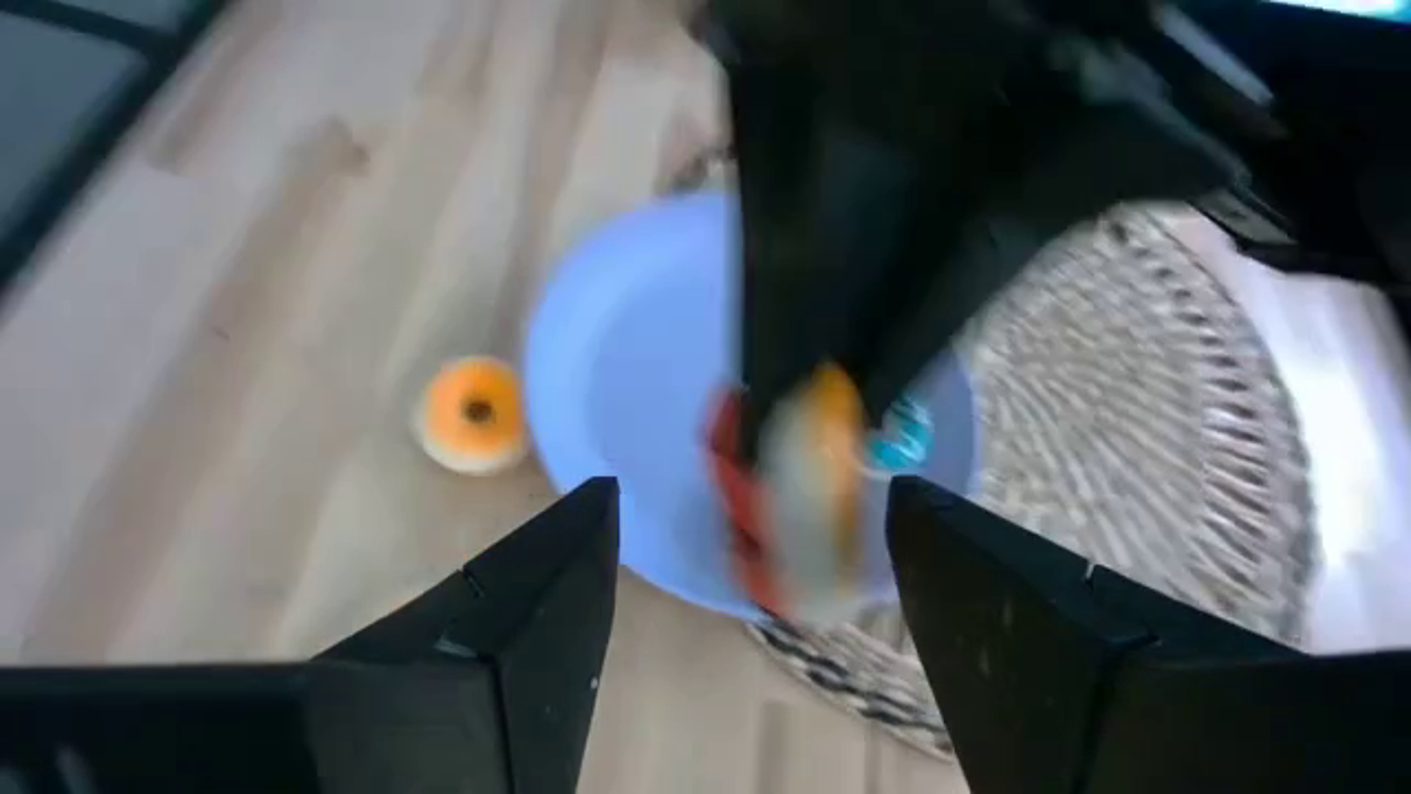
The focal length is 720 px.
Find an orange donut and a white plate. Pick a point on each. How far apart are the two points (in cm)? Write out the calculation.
Orange donut: pixel (472, 437), depth ≈ 27.9 cm
White plate: pixel (629, 351), depth ≈ 31.7 cm
Offset across the image ≈ 6.8 cm
Depth offset = 31.7 - 27.9 = 3.8 cm
Straight-line distance = √(offset across the image² + depth offset²) = √(6.8² + 3.8²) = 7.8 cm
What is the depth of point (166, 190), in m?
0.313
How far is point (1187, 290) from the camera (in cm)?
43.3
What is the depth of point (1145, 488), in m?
0.356
